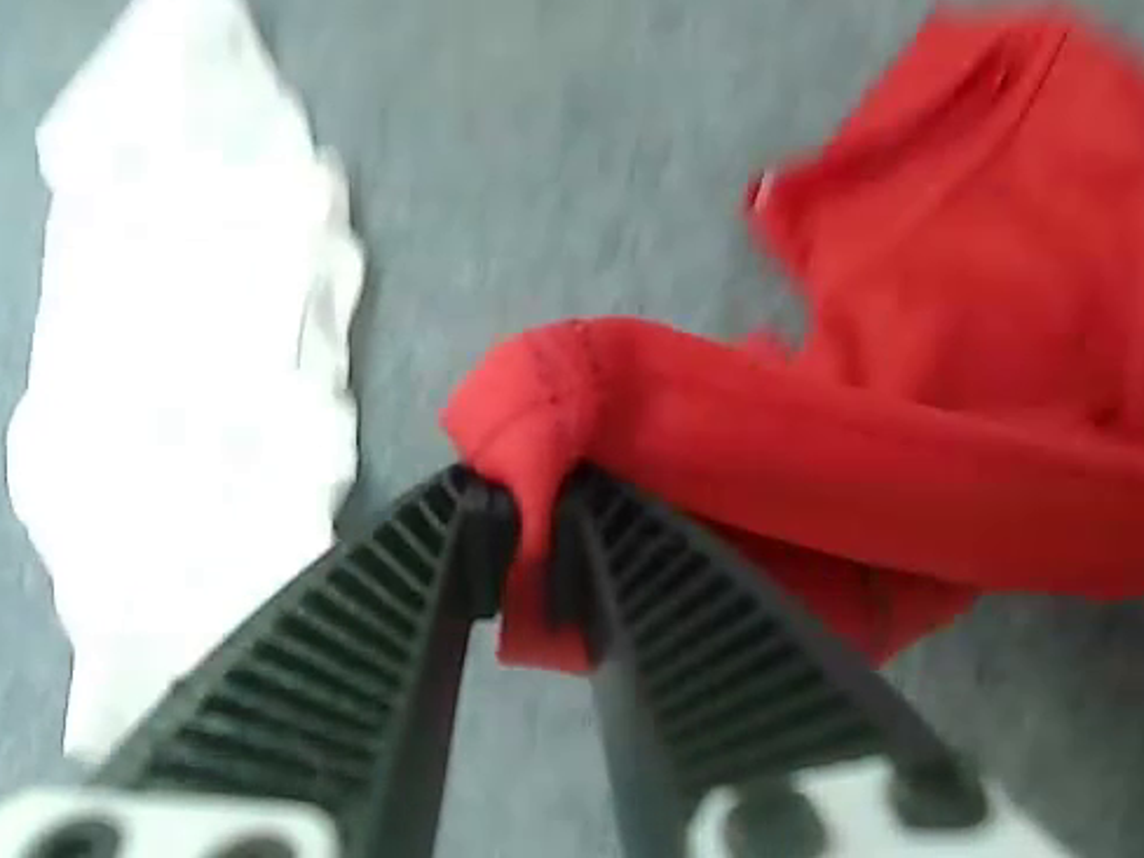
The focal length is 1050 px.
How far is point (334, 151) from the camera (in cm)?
42.6
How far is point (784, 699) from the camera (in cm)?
8.8
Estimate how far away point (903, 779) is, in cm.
7.6
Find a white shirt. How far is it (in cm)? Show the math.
Location: (188, 345)
Opposite edges: (32, 356), (350, 367)
Size in pixels = √((350 - 32)² + (367 - 356)²) = 318 px
True size ≈ 12.0 cm
Depth = focal length · true size / size in pixels = 1050 · 12.0 / 318 = 39.6 cm
